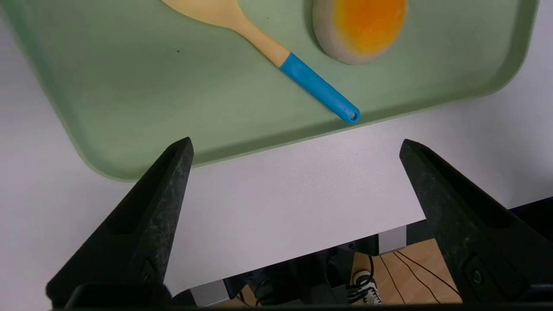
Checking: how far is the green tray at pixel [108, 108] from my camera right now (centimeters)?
20.5 centimetres.
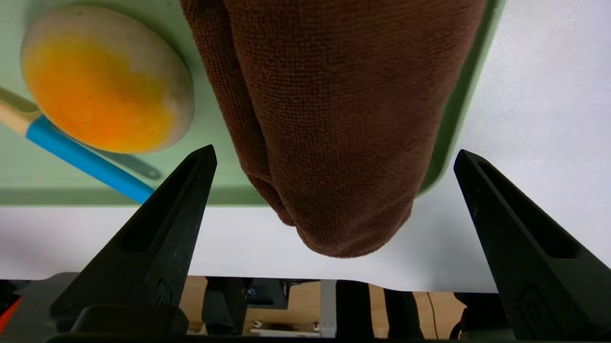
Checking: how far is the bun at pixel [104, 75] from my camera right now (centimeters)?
11.6 centimetres.
